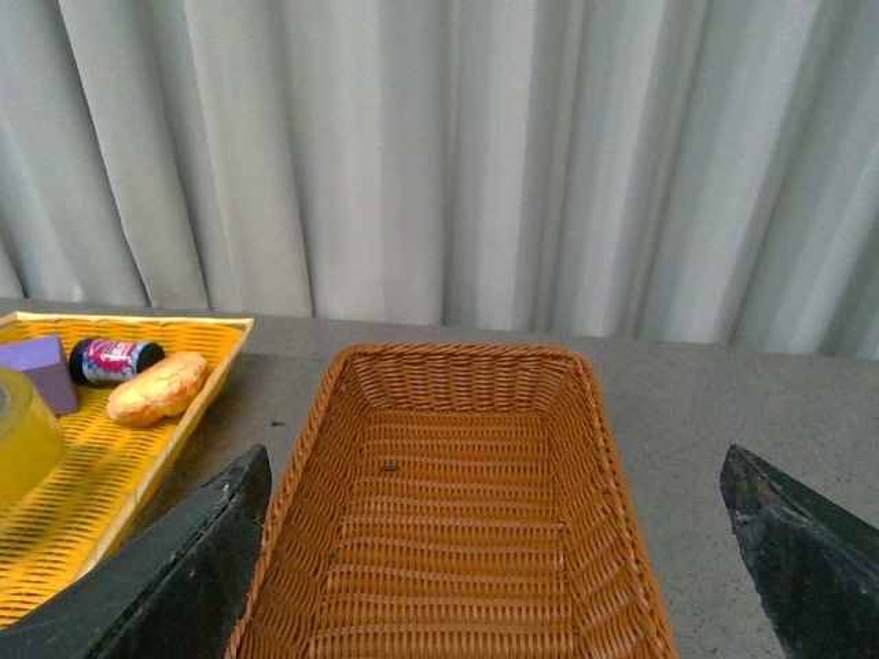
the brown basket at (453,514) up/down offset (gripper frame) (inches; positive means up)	-10.3
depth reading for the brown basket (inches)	16.6
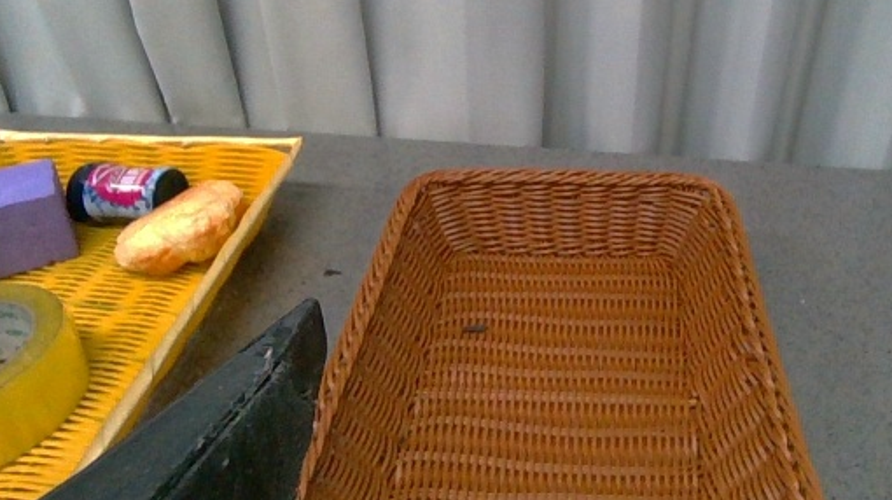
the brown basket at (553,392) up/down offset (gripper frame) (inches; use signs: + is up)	-10.3
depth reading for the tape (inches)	15.4
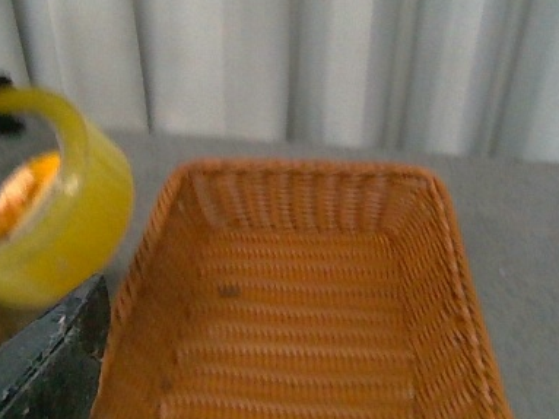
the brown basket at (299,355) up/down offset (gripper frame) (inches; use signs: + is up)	-10.2
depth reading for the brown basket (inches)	16.2
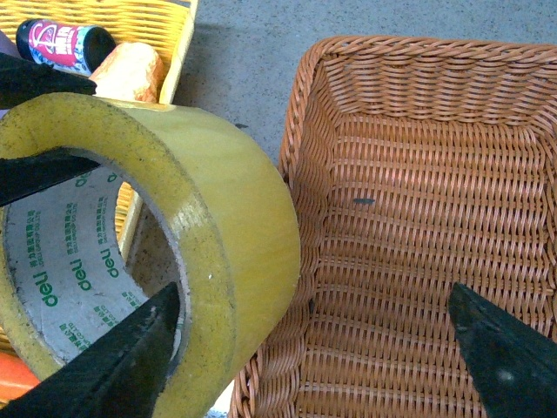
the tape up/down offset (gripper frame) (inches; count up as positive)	1.0
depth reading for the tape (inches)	3.7
